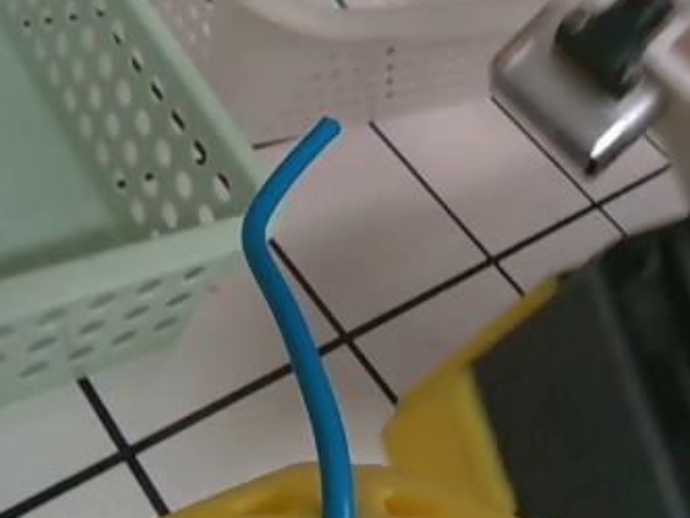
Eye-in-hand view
The camera sees the point at (x=471, y=108) at a depth of 0.46 m.
The picture puts the point at (x=137, y=274) at a depth of 0.20 m.
Between the point at (x=643, y=270) and the point at (x=212, y=415), the greater distance from the camera belongs to the point at (x=212, y=415).
The point at (x=367, y=170) and the point at (x=643, y=270) sit about 0.23 m from each other.
In the real scene, the point at (x=212, y=415) and the point at (x=471, y=108) are separated by 0.26 m, point to point.
Between the point at (x=367, y=170) and the point at (x=355, y=42), the one that comes first in depth is the point at (x=355, y=42).
The point at (x=216, y=106) lies at roughly 0.25 m from the camera.
